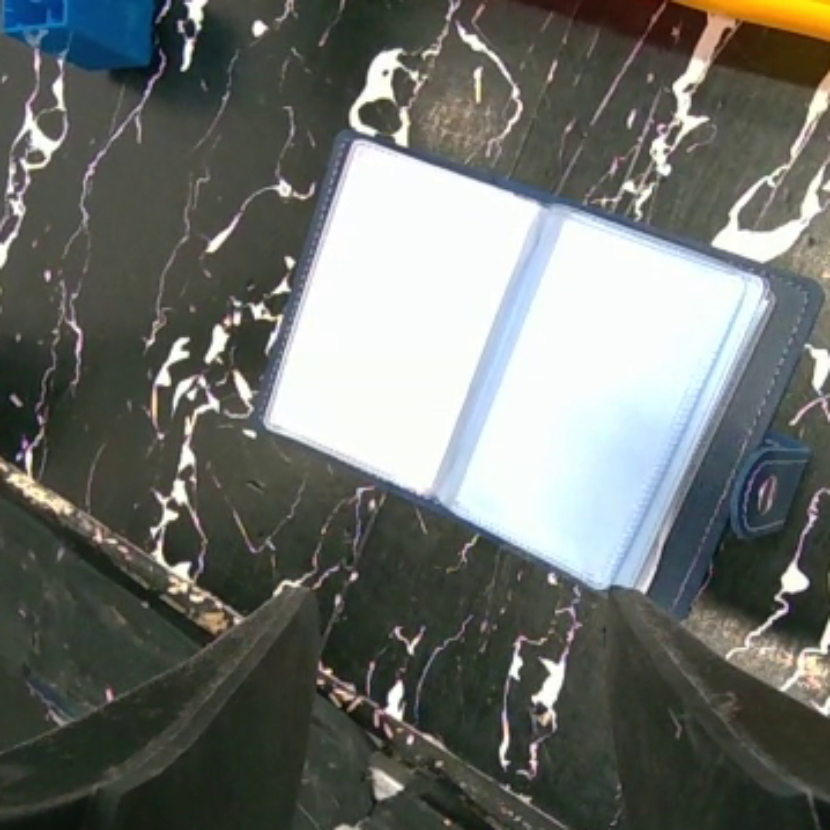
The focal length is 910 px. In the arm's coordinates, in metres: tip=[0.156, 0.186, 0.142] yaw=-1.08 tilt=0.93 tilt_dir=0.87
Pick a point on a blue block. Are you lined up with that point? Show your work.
Blue block: pixel (79, 1)
Where the gripper would land if lowered vertically: (650, 550)
Offset right in the picture ≈ -0.186 m
Offset up in the picture ≈ 0.180 m
Picture right, in the arm's axes = (cos(yaw), sin(yaw)) = (cos(-1.08), sin(-1.08)) = (0.471, -0.882)
Picture up, in the arm's axes = (-sin(yaw), cos(yaw)) = (0.882, 0.471)
Move = offset right · picture right + offset up · picture up = -0.186 · (0.471, -0.882) + 0.180 · (0.882, 0.471) = (0.071, 0.249) m
Goal = tip + move = (0.156, 0.186) + (0.071, 0.249) = (0.227, 0.435) m
Length of the move = √(0.071² + 0.249²) = 0.259 m
Lined up (within 0.02 m)? 0.259 ≥ 0.02, so no
